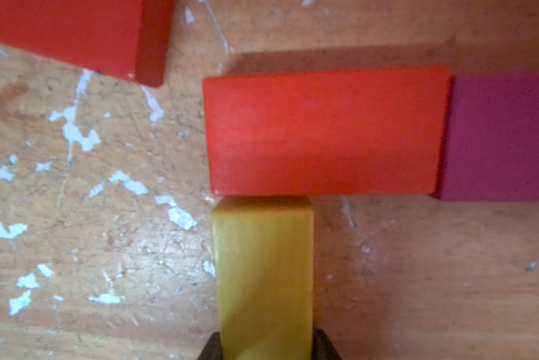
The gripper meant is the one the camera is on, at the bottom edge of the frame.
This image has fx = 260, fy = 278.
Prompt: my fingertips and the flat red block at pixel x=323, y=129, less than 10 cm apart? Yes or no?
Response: yes

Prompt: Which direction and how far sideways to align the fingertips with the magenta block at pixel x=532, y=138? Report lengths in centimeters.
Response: 6.2 cm to the right, more or less.

